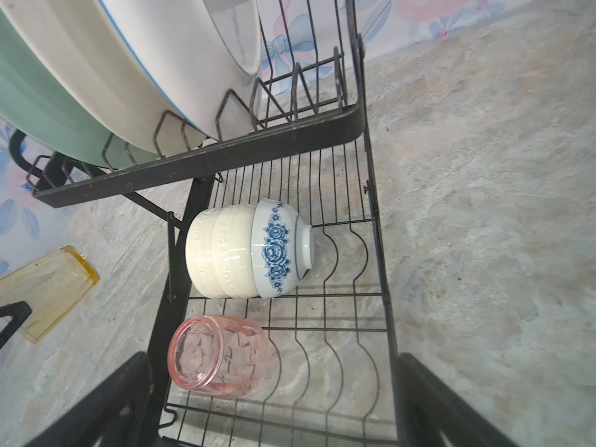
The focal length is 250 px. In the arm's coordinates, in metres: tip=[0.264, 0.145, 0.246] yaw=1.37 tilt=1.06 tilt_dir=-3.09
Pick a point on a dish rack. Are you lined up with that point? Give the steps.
Dish rack: pixel (342, 393)
Where the gripper would land if lowered straight down: (354, 378)
Offset right in the image ~ -0.015 m
Offset up in the image ~ -0.013 m
Image right, in the arm's axes = (cos(yaw), sin(yaw)) = (cos(1.37), sin(1.37)) = (0.199, 0.980)
Image up, in the arm's axes = (-sin(yaw), cos(yaw)) = (-0.980, 0.199)
Move = offset right * image right + offset up * image up = -0.015 * (0.199, 0.980) + (-0.013) * (-0.980, 0.199) = (0.010, -0.017) m
Goal = tip + move = (0.264, 0.145) + (0.010, -0.017) = (0.274, 0.128) m
Distance to move = sqrt(0.010**2 + (-0.017)**2) = 0.01972 m
Lined up (within 0.02 m)? 0.01972 < 0.02, so yes
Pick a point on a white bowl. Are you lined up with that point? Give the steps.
White bowl: pixel (282, 238)
Where the gripper would land if lowered straight down: (354, 378)
Offset right in the image ~ -0.037 m
Offset up in the image ~ 0.119 m
Image right, in the arm's axes = (cos(yaw), sin(yaw)) = (cos(1.37), sin(1.37)) = (0.199, 0.980)
Image up, in the arm's axes = (-sin(yaw), cos(yaw)) = (-0.980, 0.199)
Move = offset right * image right + offset up * image up = -0.037 * (0.199, 0.980) + 0.119 * (-0.980, 0.199) = (-0.124, -0.013) m
Goal = tip + move = (0.264, 0.145) + (-0.124, -0.013) = (0.140, 0.132) m
Distance to move = sqrt((-0.124)**2 + (-0.013)**2) = 0.125 m
Lined up (within 0.02 m)? 0.125 >= 0.02, so no
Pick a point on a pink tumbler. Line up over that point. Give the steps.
Pink tumbler: pixel (220, 351)
Where the gripper would land if lowered straight down: (354, 378)
Offset right in the image ~ -0.101 m
Offset up in the image ~ 0.021 m
Image right, in the arm's axes = (cos(yaw), sin(yaw)) = (cos(1.37), sin(1.37)) = (0.199, 0.980)
Image up, in the arm's axes = (-sin(yaw), cos(yaw)) = (-0.980, 0.199)
Move = offset right * image right + offset up * image up = -0.101 * (0.199, 0.980) + 0.021 * (-0.980, 0.199) = (-0.041, -0.095) m
Goal = tip + move = (0.264, 0.145) + (-0.041, -0.095) = (0.223, 0.050) m
Distance to move = sqrt((-0.041)**2 + (-0.095)**2) = 0.103 m
Lined up already (within 0.02 m)? 0.103 >= 0.02, so no
